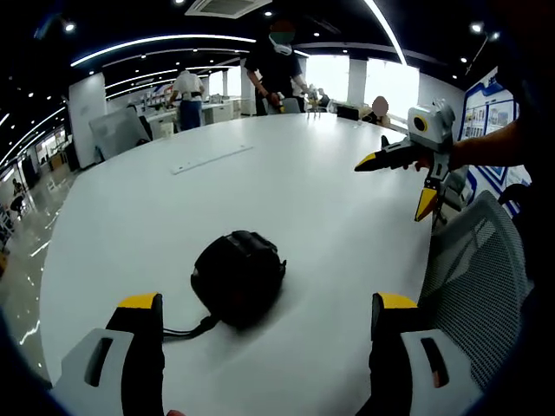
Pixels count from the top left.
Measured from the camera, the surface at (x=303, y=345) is 0.149m away.
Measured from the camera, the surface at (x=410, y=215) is 0.322m away.
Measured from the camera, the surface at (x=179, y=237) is 0.263m away.
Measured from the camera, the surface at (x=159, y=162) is 0.525m away.
